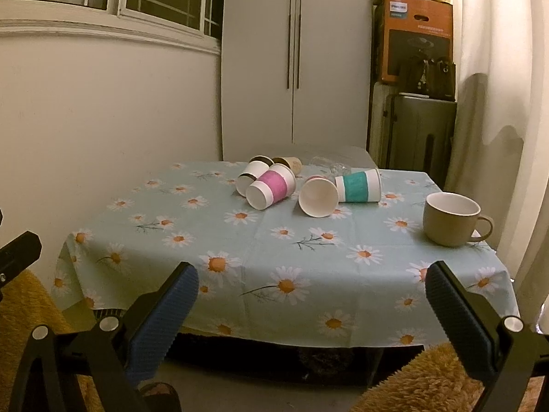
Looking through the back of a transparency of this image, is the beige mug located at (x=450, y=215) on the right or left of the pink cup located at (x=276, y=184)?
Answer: left
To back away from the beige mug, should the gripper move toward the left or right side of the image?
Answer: left
